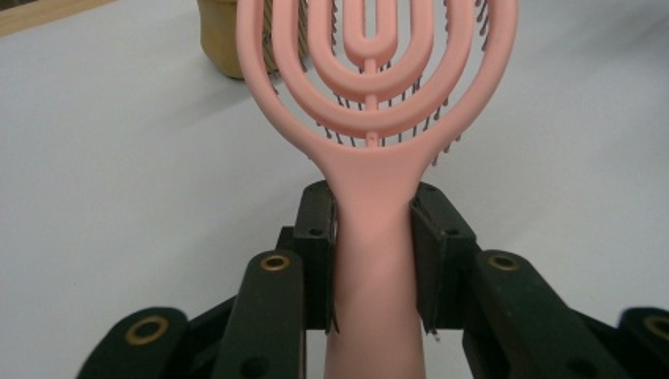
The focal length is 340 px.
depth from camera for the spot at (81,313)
That's 0.170 meters.
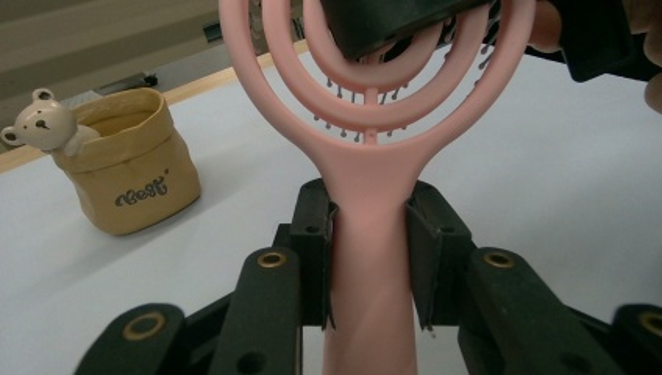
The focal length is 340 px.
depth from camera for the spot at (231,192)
That's 0.270 meters.
